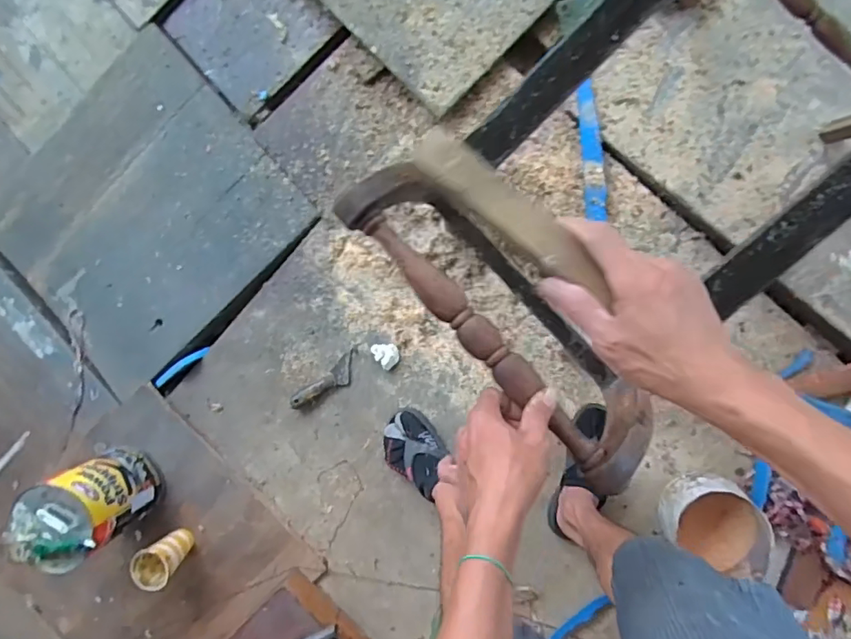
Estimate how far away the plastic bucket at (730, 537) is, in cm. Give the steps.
Edge pixels: (662, 491), (769, 556)
Physical size ≈ 22.0 cm
Apparent size = sqrt((769 - 662)^2 + (556 - 491)^2) = 125 px
Focal length ≈ 530 px
Distance = focal length * physical size / apparent size = 530 * 22.0 / 125 = 93.3 cm
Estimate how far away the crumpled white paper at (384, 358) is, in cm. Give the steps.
Edge pixels: (370, 352), (400, 352)
Physical size ≈ 6.0 cm
Apparent size = 400 - 370 = 30 px
Distance = focal length * physical size / apparent size = 530 * 6.0 / 30 = 106.0 cm
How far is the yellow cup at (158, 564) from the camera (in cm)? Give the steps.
Edge pixels: (183, 528), (140, 589)
Physical size ≈ 15.7 cm
Apparent size = sqrt((183 - 140)^2 + (589 - 528)^2) = 75 px
Distance = focal length * physical size / apparent size = 530 * 15.7 / 75 = 110.9 cm
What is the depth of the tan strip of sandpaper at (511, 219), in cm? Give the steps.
Edge pixels: (420, 141), (612, 301)
Physical size ≈ 16.7 cm
Apparent size = sqrt((612 - 420)^2 + (301 - 141)^2) = 250 px
Distance = focal length * physical size / apparent size = 530 * 16.7 / 250 = 35.4 cm
